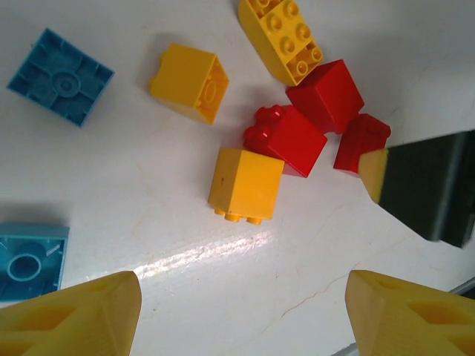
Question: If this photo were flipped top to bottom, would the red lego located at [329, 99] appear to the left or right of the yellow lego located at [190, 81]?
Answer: right

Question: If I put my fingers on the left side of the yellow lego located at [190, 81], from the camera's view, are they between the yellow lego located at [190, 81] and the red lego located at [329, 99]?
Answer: no

